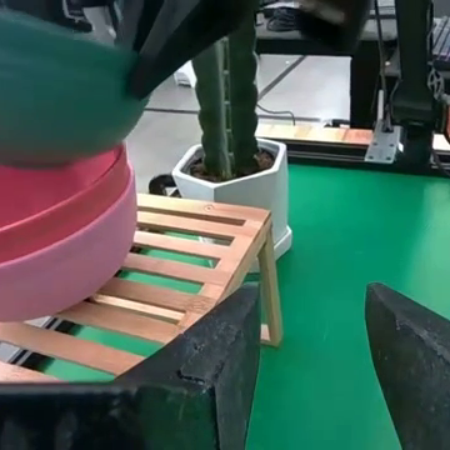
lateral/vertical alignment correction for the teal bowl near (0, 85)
0.126 m left / 0.055 m up.
